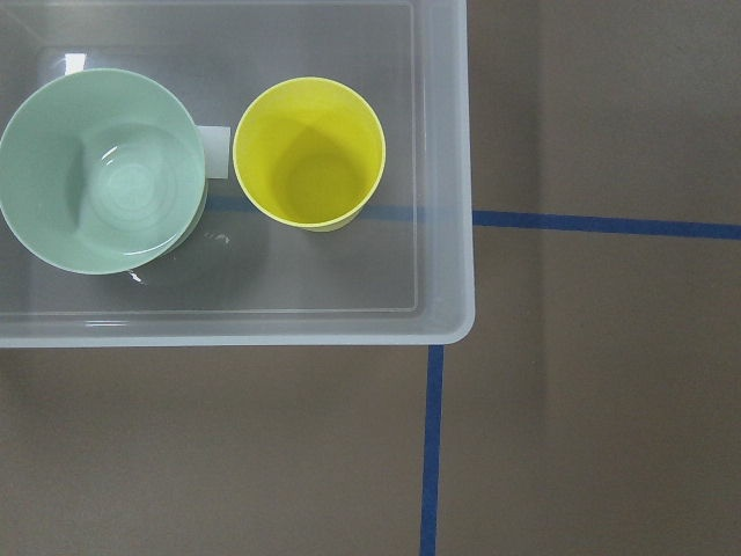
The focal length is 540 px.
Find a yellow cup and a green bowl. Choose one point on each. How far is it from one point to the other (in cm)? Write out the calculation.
Yellow cup: pixel (309, 144), depth ≈ 33.7 cm
Green bowl: pixel (104, 161), depth ≈ 34.9 cm
Offset in the image plane ≈ 13.5 cm
Depth offset = 34.9 - 33.7 = 1.2 cm
Distance = √(offset in the image plane² + depth offset²) = √(13.5² + 1.2²) = 13.6 cm
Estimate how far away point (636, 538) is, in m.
0.343
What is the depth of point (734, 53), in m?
0.364
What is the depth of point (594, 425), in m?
0.347
